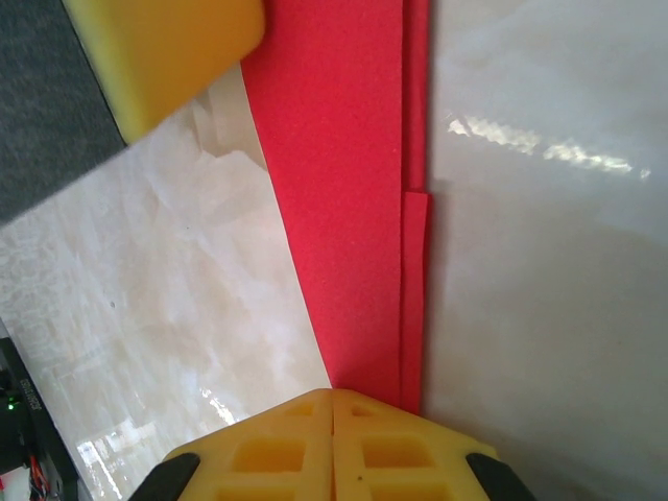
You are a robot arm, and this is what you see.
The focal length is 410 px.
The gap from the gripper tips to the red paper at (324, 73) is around 3 inches.
